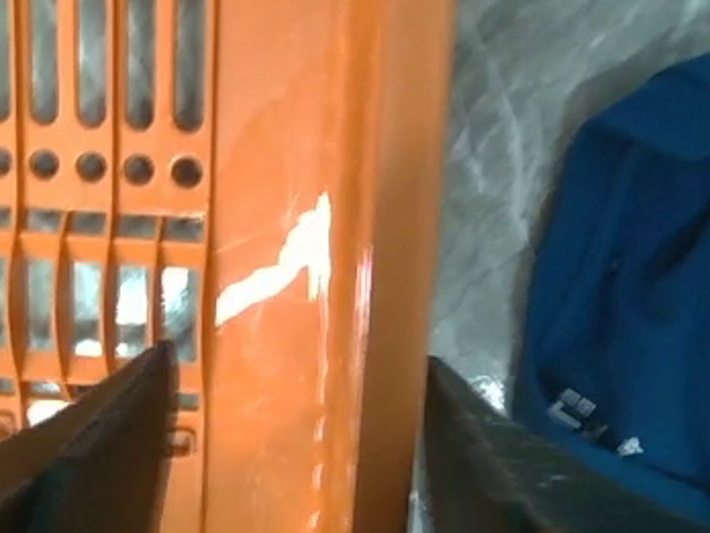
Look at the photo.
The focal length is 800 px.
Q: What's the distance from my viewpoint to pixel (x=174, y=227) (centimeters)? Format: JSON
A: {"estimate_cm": 26.1}
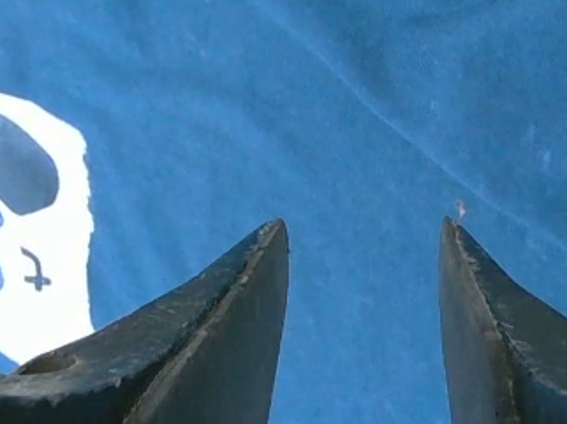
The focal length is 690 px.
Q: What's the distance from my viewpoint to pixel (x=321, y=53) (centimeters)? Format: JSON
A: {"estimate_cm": 22.3}
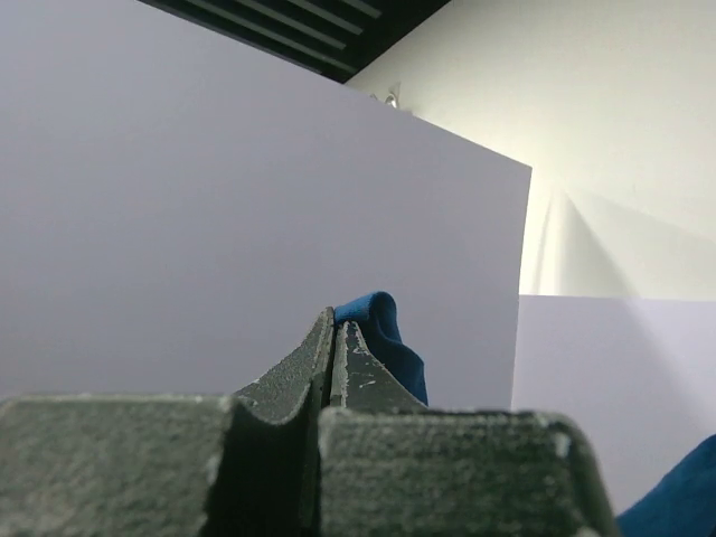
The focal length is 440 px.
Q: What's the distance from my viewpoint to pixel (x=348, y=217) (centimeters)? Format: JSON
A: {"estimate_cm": 90.5}
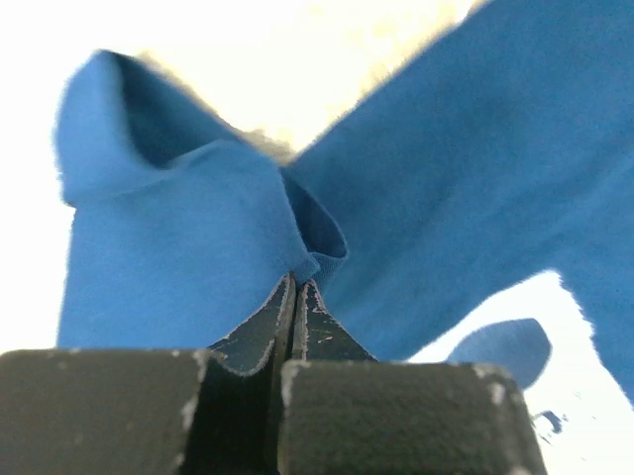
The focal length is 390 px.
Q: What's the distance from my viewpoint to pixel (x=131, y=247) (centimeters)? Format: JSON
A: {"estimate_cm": 17.3}
